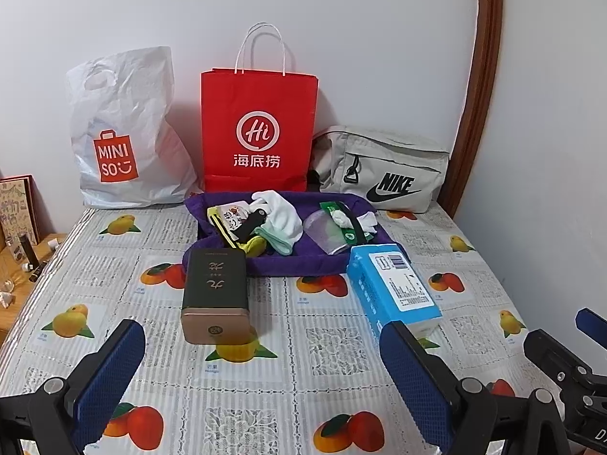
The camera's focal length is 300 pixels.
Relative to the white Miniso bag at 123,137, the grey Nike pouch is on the right in the image.
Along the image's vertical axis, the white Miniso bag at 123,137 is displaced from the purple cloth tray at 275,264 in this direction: up.
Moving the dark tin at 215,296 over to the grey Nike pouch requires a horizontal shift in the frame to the right.
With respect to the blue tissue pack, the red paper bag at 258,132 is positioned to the left in the frame.
